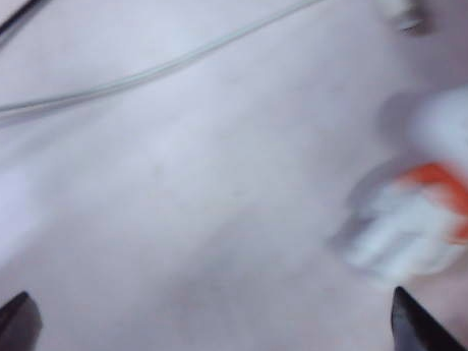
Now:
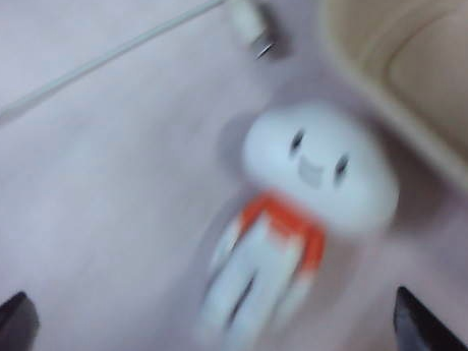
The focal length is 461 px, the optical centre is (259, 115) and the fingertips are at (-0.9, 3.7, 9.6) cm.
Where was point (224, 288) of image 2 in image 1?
[374, 237]
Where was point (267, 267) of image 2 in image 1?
[421, 226]
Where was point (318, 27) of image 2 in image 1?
out of view
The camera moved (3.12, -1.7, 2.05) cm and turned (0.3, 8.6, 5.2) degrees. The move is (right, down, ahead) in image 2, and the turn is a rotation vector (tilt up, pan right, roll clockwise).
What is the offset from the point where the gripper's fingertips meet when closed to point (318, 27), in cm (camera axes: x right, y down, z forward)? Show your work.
In image 1: out of view, so can't triangulate
Depth by eye ≈ 15.7 cm
Right of the camera = (x - centre x) × depth / focal length = (318 - 259) × 15.7 / 461 = 2.0 cm
Down from the camera = (y - centre y) × depth / focal length = (27 - 115) × 15.7 / 461 = -3.0 cm
From the fingertips = (right, down, depth) - fingertips = (2.0, -3.0, 15.7) - (-0.9, 3.7, 9.6) = (2.9, -6.7, 6.1) cm
Would closing now pinch that exact spot? no
